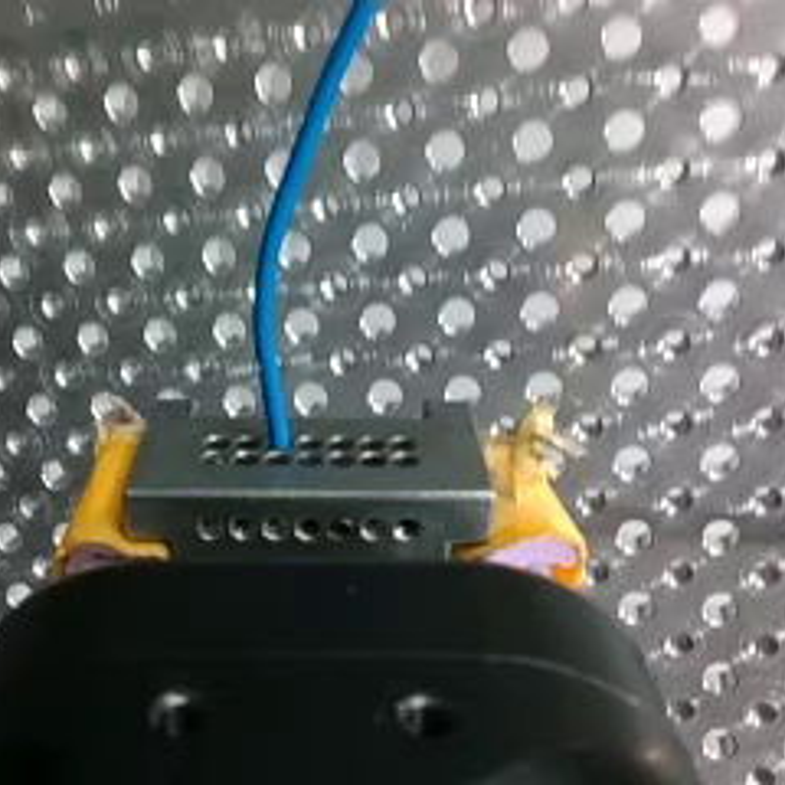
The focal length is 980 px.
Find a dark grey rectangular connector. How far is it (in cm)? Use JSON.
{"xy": [377, 488], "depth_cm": 11.6}
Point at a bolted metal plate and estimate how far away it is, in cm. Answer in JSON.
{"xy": [645, 220], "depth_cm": 22.6}
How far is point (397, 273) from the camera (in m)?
0.244
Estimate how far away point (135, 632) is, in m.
0.080
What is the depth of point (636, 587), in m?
0.253
